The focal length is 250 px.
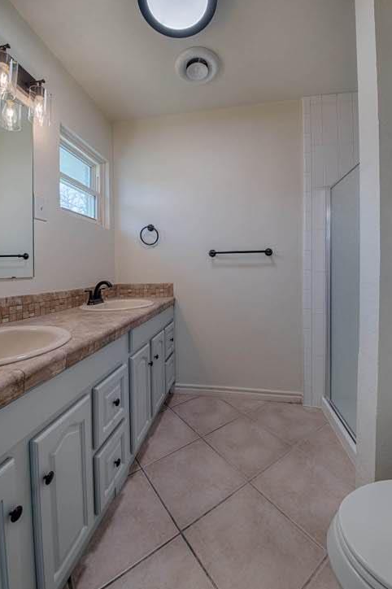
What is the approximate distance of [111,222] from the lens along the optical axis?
6.91 feet

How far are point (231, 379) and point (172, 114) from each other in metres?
2.21

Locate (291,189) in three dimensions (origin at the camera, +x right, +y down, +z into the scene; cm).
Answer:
(73, -80, 189)

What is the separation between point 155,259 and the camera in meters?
2.10

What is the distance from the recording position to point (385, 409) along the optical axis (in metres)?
0.82

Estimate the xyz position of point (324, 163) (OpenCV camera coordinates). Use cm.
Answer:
(93, -95, 180)

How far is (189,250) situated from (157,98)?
1.11 metres

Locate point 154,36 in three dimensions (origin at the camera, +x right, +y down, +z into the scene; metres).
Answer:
(-0.22, -1.38, 1.34)

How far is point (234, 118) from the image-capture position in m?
1.94

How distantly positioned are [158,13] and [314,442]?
7.99ft

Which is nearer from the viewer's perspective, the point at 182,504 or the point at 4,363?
the point at 4,363

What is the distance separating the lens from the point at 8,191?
1190mm

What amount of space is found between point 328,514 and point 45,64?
2654 mm

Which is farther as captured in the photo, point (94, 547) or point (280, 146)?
point (280, 146)

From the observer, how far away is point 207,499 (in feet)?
3.75

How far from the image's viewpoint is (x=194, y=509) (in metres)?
1.09

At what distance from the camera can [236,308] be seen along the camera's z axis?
202 cm

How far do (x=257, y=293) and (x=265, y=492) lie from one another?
1.25m

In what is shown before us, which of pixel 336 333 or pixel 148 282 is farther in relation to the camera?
pixel 148 282

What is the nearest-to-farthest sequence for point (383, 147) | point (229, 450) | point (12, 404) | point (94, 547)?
1. point (12, 404)
2. point (383, 147)
3. point (94, 547)
4. point (229, 450)

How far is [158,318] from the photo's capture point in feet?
5.56

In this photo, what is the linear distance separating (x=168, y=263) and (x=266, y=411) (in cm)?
138

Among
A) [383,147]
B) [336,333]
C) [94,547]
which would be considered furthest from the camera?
[336,333]
